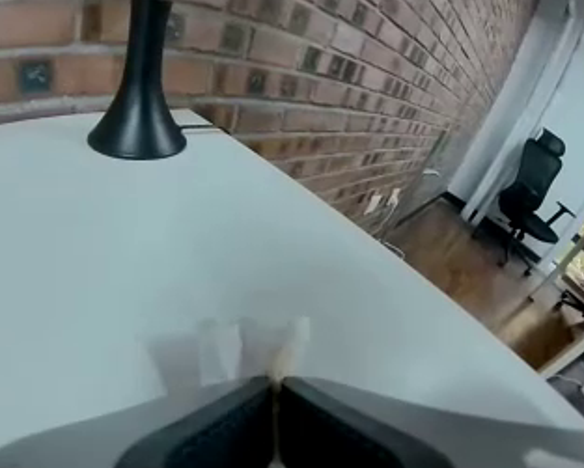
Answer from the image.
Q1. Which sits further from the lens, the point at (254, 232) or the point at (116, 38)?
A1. the point at (116, 38)

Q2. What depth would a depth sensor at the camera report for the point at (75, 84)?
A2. 0.245 m

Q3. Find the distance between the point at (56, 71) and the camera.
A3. 0.222 m

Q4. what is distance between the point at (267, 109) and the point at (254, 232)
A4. 0.369 m

